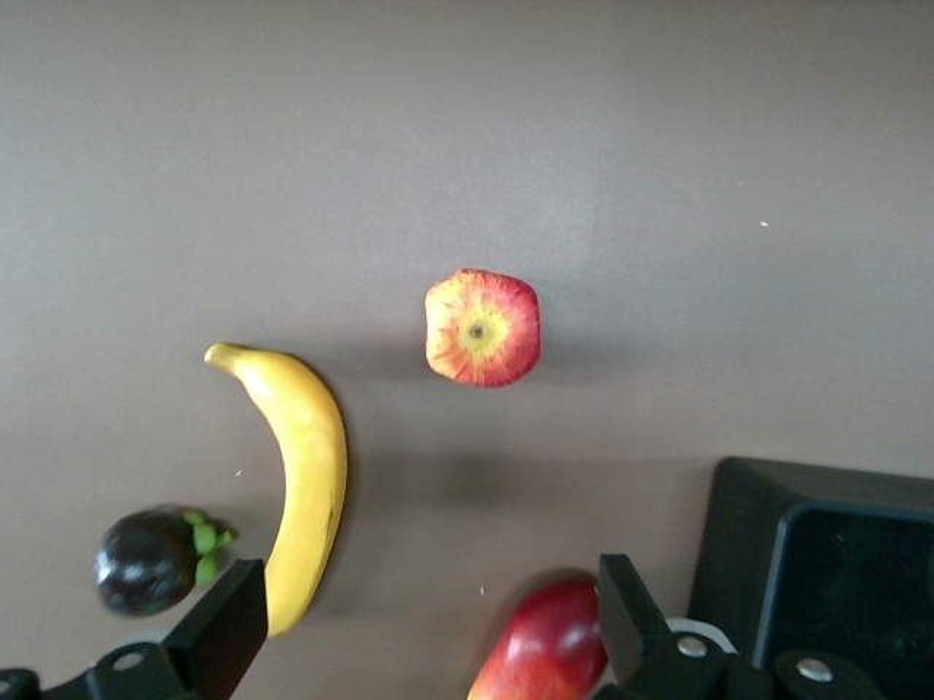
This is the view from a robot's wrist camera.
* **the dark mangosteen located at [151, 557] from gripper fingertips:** 24.9 centimeters
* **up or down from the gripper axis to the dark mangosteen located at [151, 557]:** down
